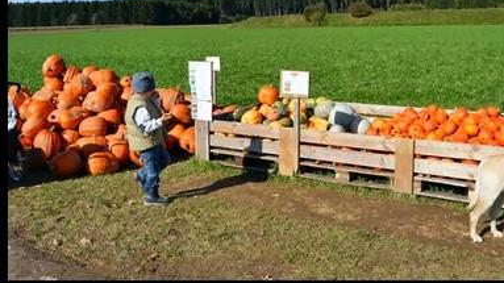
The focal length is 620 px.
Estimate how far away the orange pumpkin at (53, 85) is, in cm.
1118.0
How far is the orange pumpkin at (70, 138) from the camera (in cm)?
918.8
